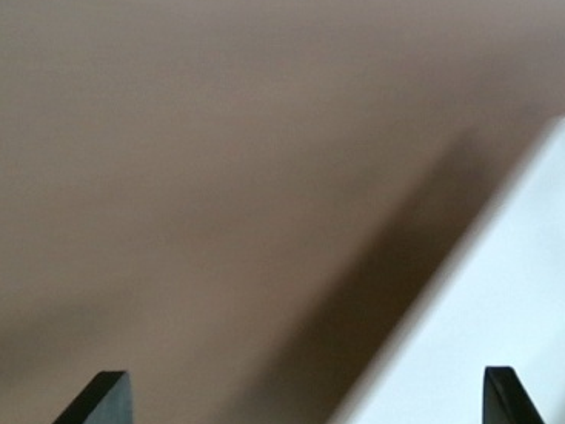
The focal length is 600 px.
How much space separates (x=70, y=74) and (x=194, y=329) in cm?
15.7

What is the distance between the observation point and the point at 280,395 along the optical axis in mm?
402

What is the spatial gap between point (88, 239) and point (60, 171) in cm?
3.7

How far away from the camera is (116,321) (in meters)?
0.331

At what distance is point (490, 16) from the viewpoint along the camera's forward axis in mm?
429

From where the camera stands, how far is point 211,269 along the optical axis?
0.354m

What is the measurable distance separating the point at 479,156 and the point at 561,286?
116 mm

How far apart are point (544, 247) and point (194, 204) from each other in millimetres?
255

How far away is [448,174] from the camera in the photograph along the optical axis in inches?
17.40

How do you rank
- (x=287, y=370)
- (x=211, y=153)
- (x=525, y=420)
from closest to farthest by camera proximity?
(x=525, y=420)
(x=211, y=153)
(x=287, y=370)

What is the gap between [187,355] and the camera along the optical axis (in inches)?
14.12

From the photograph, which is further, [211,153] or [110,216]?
[211,153]

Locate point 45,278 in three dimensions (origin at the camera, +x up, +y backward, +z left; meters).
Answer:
(-0.031, -0.307, 0.114)

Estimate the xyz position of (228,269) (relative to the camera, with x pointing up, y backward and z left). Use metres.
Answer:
(-0.033, -0.360, 0.031)

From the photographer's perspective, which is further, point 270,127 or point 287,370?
point 287,370

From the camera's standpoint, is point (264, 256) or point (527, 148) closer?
point (264, 256)

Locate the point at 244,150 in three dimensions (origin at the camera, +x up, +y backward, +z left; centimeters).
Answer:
(3.6, -34.7, 2.2)

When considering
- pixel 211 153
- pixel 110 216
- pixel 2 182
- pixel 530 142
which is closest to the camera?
pixel 2 182

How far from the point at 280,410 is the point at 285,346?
1.75 inches

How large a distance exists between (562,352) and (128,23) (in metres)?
0.386

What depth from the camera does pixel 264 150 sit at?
35.4 cm

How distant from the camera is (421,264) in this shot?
1.462ft

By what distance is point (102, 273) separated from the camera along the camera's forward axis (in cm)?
32.2
